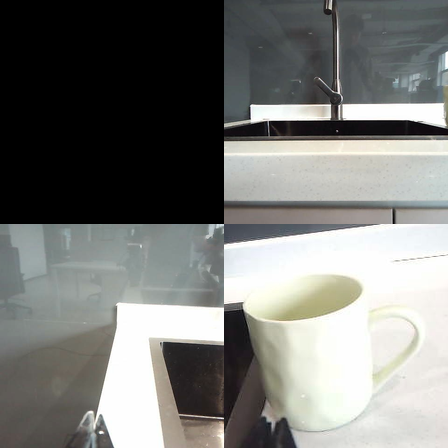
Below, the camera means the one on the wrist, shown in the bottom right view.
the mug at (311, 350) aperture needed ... 11.9cm
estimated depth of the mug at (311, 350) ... 26.5cm
